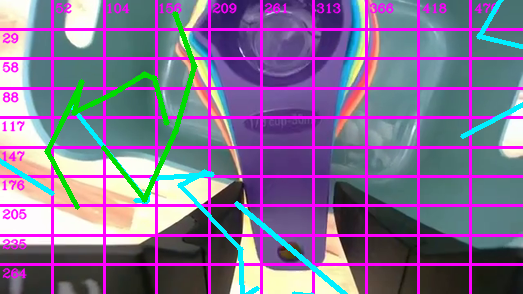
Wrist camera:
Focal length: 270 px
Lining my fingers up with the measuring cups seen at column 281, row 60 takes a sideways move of 0.5 cm left.
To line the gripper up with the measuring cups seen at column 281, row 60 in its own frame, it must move 5.3 cm up.
